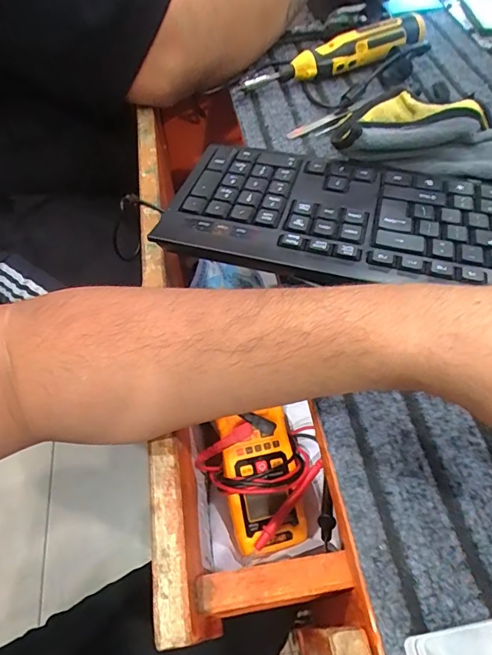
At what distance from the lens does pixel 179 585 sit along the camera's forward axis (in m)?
0.213

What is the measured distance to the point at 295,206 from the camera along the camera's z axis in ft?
1.062

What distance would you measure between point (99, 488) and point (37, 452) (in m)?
0.160

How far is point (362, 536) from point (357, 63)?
0.454 metres

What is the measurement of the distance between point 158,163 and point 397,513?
35.8 centimetres

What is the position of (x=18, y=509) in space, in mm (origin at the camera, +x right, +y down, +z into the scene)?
(-505, 404, 966)

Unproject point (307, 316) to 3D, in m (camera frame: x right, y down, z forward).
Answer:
(0.026, -0.005, 0.186)

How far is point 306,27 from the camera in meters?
0.510

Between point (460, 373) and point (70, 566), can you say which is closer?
point (460, 373)

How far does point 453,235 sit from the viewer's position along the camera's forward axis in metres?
0.304

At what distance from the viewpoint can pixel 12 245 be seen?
1.929 feet

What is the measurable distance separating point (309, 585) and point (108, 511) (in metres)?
0.885

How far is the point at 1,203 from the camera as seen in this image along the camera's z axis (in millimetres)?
591

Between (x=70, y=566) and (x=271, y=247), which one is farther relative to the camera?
(x=70, y=566)

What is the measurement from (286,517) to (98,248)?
461 millimetres

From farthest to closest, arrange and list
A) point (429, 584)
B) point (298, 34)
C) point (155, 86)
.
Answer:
point (298, 34), point (155, 86), point (429, 584)

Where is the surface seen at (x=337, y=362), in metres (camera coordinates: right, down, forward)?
(0.038, 0.014, 0.181)

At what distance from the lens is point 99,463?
1.003 meters

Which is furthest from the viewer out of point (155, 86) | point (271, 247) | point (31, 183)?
point (31, 183)

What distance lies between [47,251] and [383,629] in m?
0.588

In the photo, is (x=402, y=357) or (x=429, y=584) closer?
(x=402, y=357)

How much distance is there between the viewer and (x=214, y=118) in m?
0.595

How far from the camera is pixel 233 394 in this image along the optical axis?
0.204 metres
